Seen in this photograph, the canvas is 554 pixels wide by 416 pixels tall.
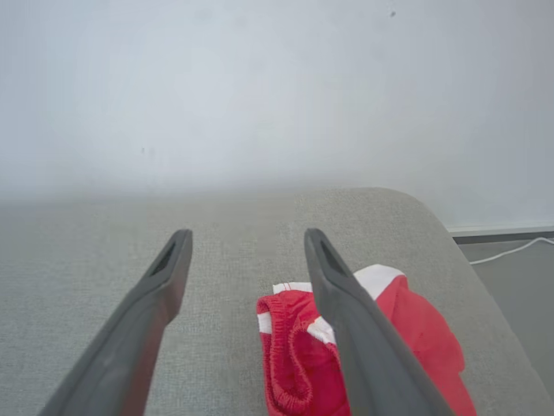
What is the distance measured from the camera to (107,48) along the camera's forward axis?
1.182 ft

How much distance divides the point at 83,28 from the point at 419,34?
0.445 metres

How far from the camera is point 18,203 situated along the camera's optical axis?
1.785 ft

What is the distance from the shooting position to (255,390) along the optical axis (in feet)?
0.781

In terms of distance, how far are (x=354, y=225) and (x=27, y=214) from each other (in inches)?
18.11

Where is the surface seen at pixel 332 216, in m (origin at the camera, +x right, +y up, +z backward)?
(0.074, -0.011, -0.392)

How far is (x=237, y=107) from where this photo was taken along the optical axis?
0.439m

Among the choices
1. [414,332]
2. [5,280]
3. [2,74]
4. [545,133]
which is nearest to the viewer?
[414,332]

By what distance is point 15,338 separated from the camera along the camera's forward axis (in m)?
0.249

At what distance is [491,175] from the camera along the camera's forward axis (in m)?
0.592

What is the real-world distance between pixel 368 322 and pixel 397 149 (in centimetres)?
50.9

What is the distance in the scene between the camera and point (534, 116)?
49.7 cm

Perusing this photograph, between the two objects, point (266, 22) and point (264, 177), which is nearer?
point (266, 22)

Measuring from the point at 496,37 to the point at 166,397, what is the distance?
0.583 metres

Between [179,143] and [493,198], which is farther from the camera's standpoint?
[493,198]

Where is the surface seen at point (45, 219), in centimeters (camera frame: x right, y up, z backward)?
(-32.2, -1.6, -36.7)

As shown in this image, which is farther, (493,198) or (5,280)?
(493,198)

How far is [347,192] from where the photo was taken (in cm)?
43.6

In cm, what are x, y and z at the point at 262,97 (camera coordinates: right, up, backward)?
(-2.2, 16.8, -43.2)

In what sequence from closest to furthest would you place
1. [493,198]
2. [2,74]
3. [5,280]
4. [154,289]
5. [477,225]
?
[154,289] → [5,280] → [2,74] → [493,198] → [477,225]

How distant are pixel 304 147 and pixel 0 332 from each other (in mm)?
468

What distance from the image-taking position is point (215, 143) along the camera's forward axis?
19.03 inches

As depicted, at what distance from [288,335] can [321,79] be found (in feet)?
1.149
